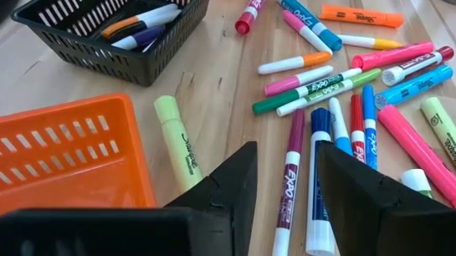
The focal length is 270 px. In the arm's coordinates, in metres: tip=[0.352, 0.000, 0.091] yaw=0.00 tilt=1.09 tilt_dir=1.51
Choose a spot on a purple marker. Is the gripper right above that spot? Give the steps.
Purple marker: pixel (282, 238)
Going straight down, the gripper lands at: (264, 235)
Offset right in the picture ~ 0.011 m
Offset up in the picture ~ -0.004 m
Picture right, in the arm's axes = (cos(yaw), sin(yaw)) = (cos(0.00), sin(0.00)) = (1.000, 0.000)
Picture up, in the arm's axes = (-sin(yaw), cos(yaw)) = (0.000, 1.000)
Move = offset right * picture right + offset up * picture up = 0.011 * (1.000, 0.000) + (-0.004) * (0.000, 1.000) = (0.011, -0.004) m
Goal = tip + move = (0.352, 0.000) + (0.011, -0.004) = (0.363, -0.004) m
Length of the move = sqrt(0.011**2 + (-0.004)**2) = 0.012 m
Lined up (within 0.02 m)? 0.012 < 0.02, so yes
